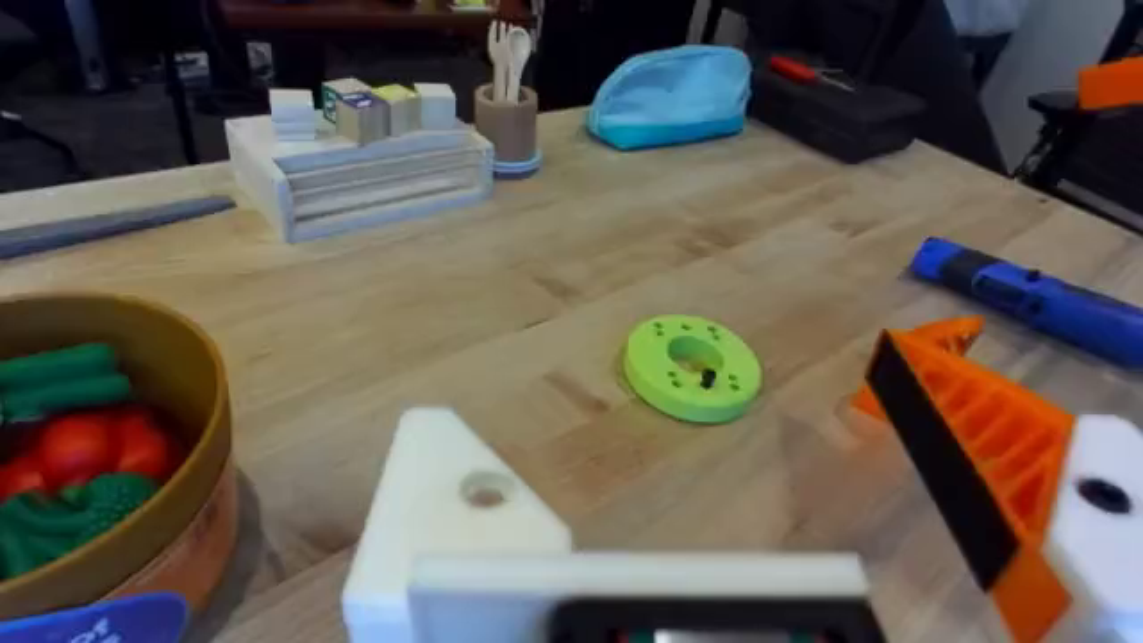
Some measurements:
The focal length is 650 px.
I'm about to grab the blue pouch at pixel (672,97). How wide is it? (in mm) Edge to edge, the blue pouch at pixel (672,97) spans 101 mm.
